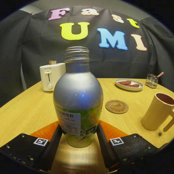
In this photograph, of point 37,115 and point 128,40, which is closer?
point 37,115

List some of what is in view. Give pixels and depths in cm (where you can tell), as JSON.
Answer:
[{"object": "cup", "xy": [159, 111]}, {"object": "round coaster", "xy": [116, 106], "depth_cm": 25.1}, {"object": "wooden table", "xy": [24, 113], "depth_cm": 18.6}, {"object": "uncapped bottle", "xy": [78, 96], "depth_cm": 7.5}]

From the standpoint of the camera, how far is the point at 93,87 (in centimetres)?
8.3

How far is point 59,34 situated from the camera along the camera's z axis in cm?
56.7

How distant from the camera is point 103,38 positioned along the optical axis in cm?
64.3

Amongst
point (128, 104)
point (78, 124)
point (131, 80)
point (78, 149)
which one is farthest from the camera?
point (131, 80)

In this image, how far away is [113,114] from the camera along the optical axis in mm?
217

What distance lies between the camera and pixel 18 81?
0.540 metres

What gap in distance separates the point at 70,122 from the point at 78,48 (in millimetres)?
100

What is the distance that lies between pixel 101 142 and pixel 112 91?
0.340 m

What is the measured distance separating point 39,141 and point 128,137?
0.345 ft

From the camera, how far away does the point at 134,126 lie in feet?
0.510

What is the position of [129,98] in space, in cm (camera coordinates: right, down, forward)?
(19.3, 5.6, 31.5)

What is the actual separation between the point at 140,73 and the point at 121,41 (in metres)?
0.475

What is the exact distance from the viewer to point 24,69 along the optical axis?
24.24 inches

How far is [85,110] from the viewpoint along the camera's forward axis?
3.05 inches

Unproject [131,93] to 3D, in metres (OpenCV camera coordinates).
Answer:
(0.230, 0.038, 0.363)

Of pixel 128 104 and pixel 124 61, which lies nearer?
pixel 128 104
